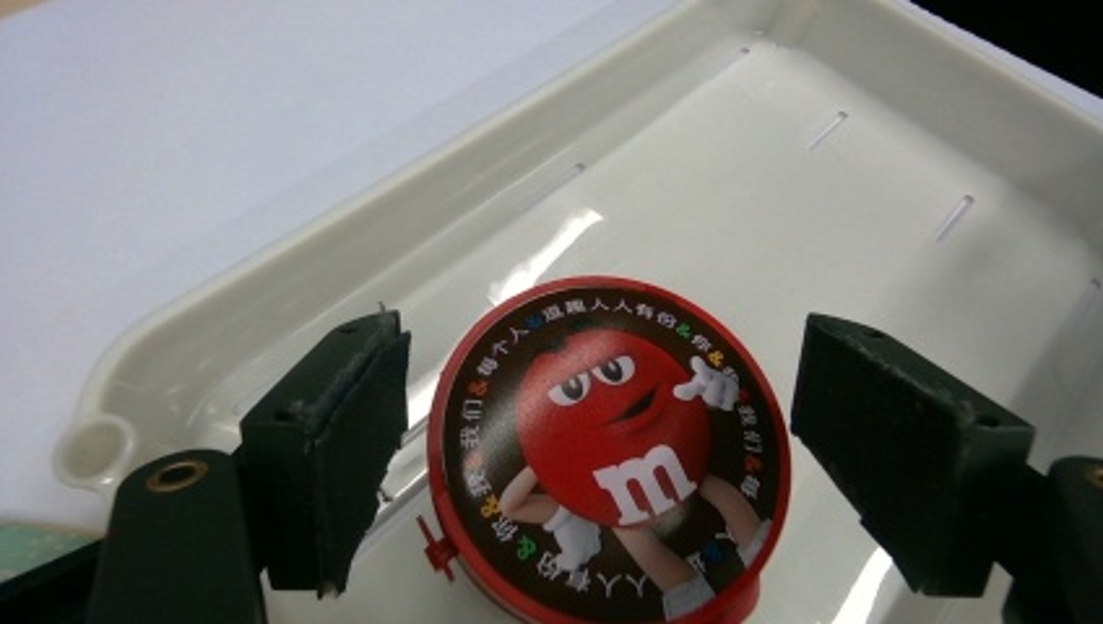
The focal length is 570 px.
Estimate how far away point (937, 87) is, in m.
0.243
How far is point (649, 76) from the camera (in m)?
0.237
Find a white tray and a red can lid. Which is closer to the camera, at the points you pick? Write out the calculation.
White tray: at (794, 162), depth ≈ 23.9 cm
Red can lid: at (610, 443), depth ≈ 9.5 cm
Comparison: 9.5 < 23.9
Closer: red can lid
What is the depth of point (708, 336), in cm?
10.8
